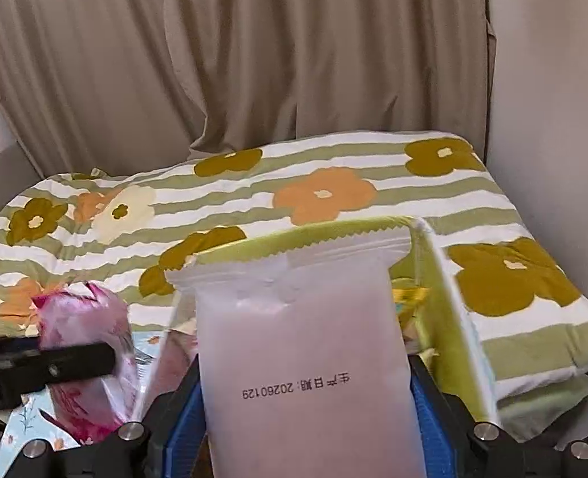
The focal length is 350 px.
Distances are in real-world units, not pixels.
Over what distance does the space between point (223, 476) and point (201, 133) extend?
4.737 feet

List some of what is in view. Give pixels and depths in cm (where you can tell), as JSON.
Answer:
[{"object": "pink bag", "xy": [89, 332]}, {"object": "beige curtain", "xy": [248, 26], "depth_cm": 109.7}, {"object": "pale pink frosted pouch", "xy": [305, 384], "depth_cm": 8.0}, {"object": "green striped floral blanket", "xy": [340, 191], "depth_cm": 94.6}, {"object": "green box", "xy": [441, 283], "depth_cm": 27.9}]

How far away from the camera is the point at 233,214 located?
974 millimetres

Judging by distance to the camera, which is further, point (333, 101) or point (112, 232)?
point (333, 101)

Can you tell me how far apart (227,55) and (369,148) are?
638 mm

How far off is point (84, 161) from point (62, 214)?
1.613ft

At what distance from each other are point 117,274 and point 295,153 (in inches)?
26.66

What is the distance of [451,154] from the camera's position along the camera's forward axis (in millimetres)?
996

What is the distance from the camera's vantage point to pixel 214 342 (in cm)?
9.2

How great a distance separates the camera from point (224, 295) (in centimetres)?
9.8

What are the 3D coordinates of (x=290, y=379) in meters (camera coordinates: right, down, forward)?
(-0.001, 0.034, 0.081)

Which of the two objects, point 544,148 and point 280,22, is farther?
point 280,22

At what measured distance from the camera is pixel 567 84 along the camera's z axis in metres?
0.592

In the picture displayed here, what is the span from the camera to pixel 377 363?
0.267ft

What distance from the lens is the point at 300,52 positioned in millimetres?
1171

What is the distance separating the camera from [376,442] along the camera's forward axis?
7.1 cm

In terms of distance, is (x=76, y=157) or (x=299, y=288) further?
(x=76, y=157)

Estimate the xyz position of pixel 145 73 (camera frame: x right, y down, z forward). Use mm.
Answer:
(-598, -682, 1223)
